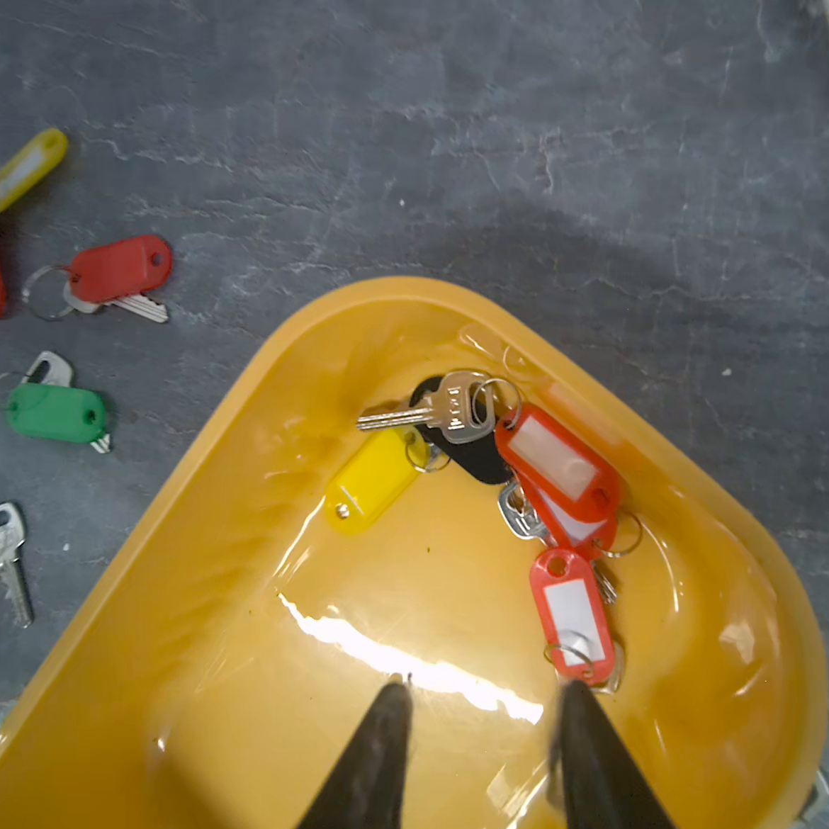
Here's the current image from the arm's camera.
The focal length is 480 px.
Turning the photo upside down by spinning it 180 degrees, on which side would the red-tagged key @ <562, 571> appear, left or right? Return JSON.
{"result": "left"}
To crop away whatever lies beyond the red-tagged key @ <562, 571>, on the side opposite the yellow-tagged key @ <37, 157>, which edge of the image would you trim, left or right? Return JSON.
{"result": "right"}
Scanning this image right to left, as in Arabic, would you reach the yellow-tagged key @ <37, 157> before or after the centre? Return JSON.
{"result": "after"}
